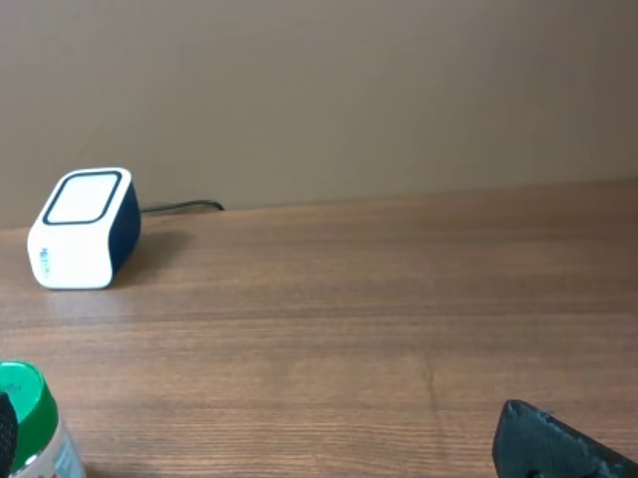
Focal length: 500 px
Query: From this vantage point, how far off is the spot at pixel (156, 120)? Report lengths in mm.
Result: Depth: 566 millimetres.
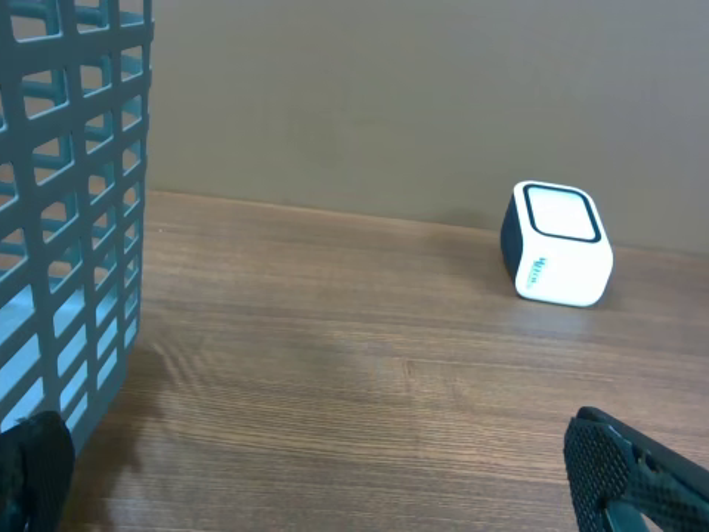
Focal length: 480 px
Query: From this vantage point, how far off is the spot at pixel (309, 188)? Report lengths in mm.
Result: Depth: 608 millimetres.
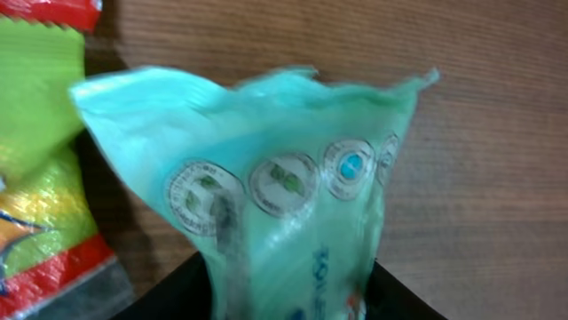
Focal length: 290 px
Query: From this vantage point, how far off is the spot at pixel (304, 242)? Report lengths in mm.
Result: Depth: 76 millimetres.
